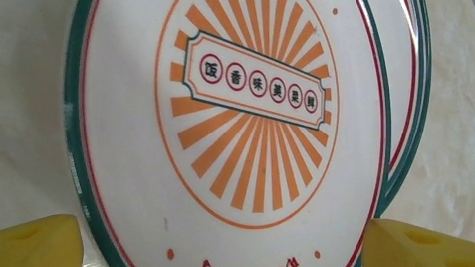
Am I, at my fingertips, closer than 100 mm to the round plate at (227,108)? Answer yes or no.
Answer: yes
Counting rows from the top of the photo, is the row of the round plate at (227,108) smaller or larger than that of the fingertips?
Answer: smaller
